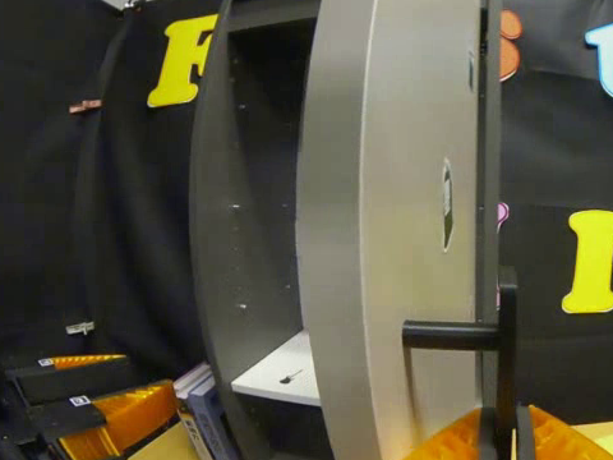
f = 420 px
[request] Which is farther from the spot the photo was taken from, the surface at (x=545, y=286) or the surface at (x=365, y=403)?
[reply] It would be the surface at (x=545, y=286).
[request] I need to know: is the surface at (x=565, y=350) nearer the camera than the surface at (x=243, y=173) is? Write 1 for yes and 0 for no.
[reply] 0
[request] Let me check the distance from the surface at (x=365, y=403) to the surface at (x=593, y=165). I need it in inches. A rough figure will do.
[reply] About 37in, straight-line.
